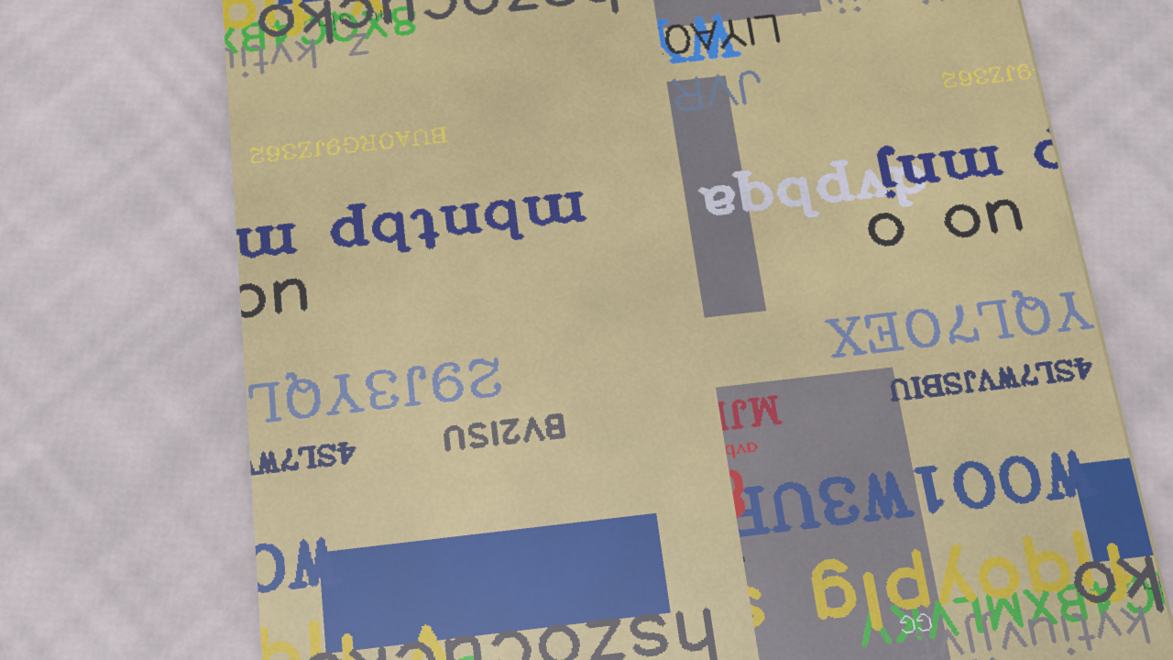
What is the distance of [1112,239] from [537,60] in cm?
12.8

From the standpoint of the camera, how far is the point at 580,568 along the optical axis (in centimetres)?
43.1

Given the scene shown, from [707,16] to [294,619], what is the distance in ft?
0.516

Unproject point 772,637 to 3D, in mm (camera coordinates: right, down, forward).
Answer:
(35, 58, 424)

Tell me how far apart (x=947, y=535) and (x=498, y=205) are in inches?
4.46

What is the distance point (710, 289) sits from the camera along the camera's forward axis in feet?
1.498

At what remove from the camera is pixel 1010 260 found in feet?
1.505

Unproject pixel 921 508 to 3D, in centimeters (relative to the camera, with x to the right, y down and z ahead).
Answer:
(6.4, 3.4, 43.5)

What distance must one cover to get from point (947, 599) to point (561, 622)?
2.87 inches

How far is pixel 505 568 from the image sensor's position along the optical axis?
431 mm

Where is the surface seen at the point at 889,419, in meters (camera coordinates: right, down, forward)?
(0.059, 0.018, 0.444)

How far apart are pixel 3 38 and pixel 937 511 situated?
233mm

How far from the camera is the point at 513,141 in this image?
47.2cm

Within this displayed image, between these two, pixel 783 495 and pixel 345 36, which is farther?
pixel 345 36

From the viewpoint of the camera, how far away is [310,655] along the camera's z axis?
424 millimetres

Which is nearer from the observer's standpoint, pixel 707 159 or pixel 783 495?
pixel 783 495

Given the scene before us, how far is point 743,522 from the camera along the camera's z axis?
43.5 cm

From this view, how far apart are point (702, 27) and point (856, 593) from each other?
13.0cm

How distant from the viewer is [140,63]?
1.651ft

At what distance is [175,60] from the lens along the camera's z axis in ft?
1.651
